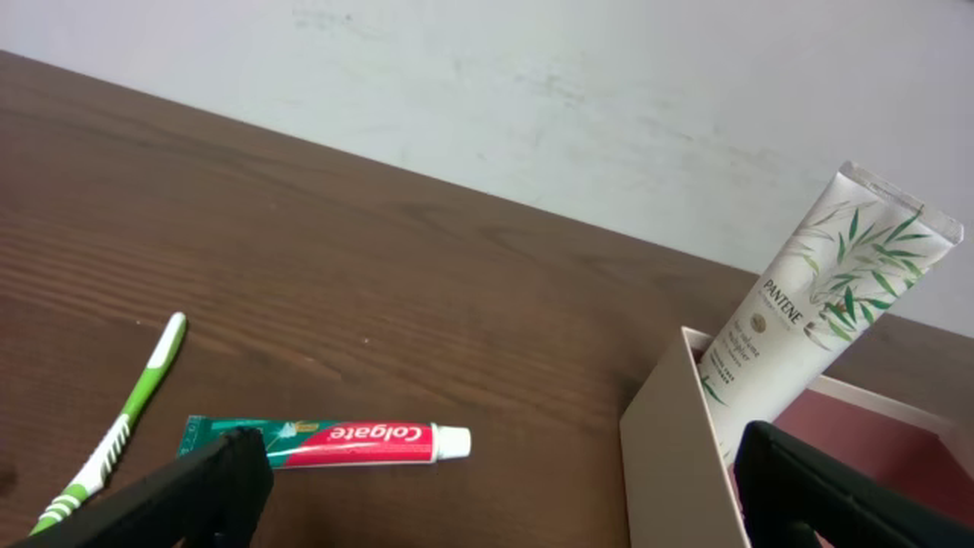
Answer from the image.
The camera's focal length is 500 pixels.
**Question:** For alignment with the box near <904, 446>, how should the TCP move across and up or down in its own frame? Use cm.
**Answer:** The sideways and vertical offset from the gripper's axis to the box near <904, 446> is 28.0 cm right and 17.7 cm down.

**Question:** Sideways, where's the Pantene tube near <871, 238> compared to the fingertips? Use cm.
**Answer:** 16.6 cm right to line up with the Pantene tube near <871, 238>.

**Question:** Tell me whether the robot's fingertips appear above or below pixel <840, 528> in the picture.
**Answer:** The robot's fingertips appear above pixel <840, 528> in the picture.

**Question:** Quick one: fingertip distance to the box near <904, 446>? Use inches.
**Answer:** That's about 14.8 in.

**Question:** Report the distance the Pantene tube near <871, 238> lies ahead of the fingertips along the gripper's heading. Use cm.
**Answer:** Roughly 12.8 cm ahead of the tips.

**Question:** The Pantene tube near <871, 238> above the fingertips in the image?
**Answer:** Yes.

